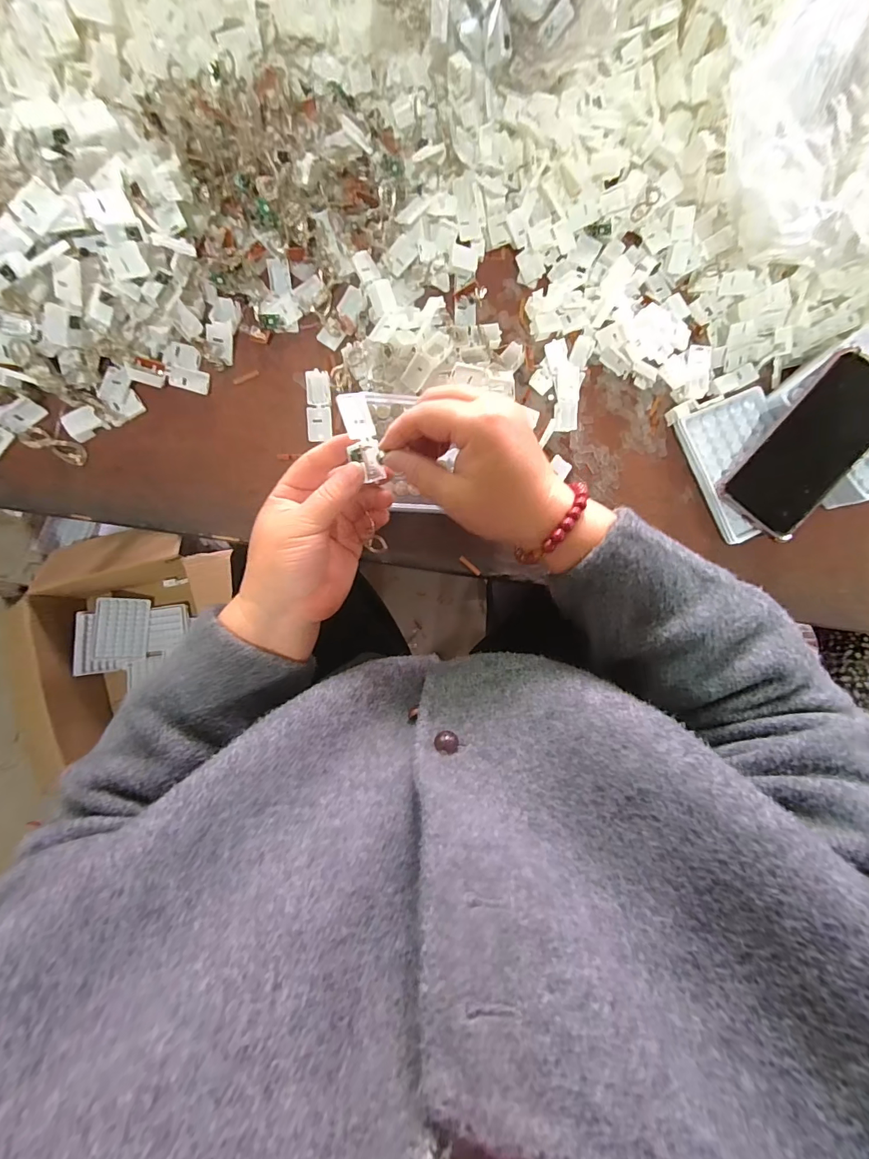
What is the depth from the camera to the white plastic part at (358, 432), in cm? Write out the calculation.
Opposite edges: (349, 393), (373, 483)
Real size across the view ≈ 6.0 cm
Size in pixels = sqrt((373 - 349)^2 + (483 - 393)^2) = 93 px
Focal length ≈ 430 px
Distance from the camera = focal length * real size / size in pixels = 430 * 6.0 / 93 = 27.7 cm
